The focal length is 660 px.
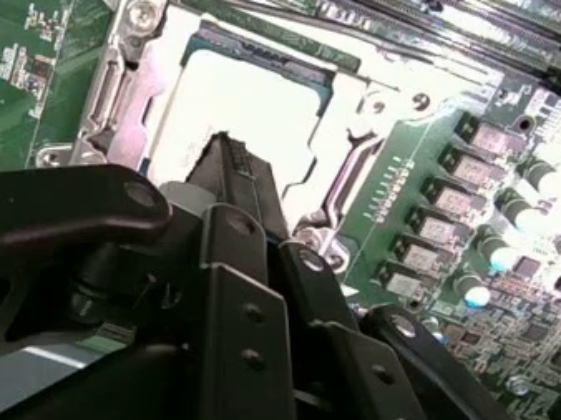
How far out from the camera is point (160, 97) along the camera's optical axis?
182 millimetres

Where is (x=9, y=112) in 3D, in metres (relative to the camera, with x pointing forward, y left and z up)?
(0.186, 0.080, 0.029)

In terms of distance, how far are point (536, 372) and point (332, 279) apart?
145 millimetres

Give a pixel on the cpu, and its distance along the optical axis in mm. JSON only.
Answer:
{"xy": [236, 105], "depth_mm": 184}

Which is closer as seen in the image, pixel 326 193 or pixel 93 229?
pixel 93 229

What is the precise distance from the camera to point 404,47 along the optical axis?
0.622ft

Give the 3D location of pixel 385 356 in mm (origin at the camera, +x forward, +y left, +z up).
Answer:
(105, -16, -23)

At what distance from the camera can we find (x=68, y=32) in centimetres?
17.9

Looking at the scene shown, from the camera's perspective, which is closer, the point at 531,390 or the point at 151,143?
the point at 151,143

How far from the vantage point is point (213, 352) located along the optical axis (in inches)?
3.22

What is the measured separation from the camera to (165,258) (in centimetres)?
11.1

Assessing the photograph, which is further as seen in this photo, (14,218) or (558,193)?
(558,193)

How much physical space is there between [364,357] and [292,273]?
0.092ft

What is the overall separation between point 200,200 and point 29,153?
0.083 metres

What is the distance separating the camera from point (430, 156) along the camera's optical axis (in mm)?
206

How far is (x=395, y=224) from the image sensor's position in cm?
21.4

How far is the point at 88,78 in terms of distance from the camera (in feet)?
0.606

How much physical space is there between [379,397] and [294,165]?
0.111 m
